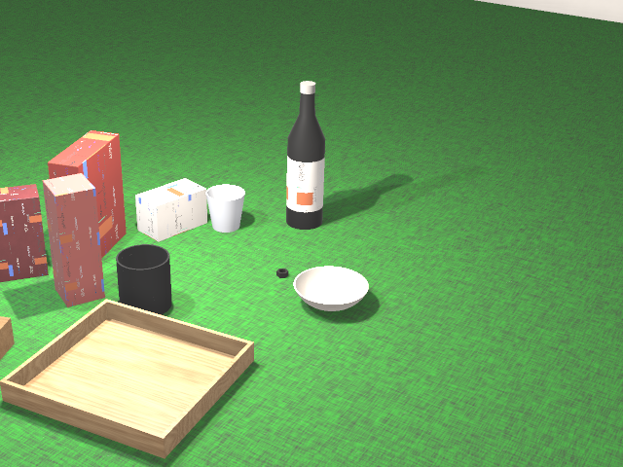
Q1. Do you think the cup seen at (225, 206) or the mug seen at (144, 282) is closer to the camera?
A1. The mug

Q2. Do you think the point at (449, 244) or the tray seen at (129, 376) is closer to the camera?
A2. The tray seen at (129, 376)

Q3. Do you think the box seen at (74, 238) or the point at (268, 459) is closer to the camera?
A3. The point at (268, 459)

Q4. Do you think the point at (422, 38) or the point at (22, 275) is closer to the camera?
A4. The point at (22, 275)

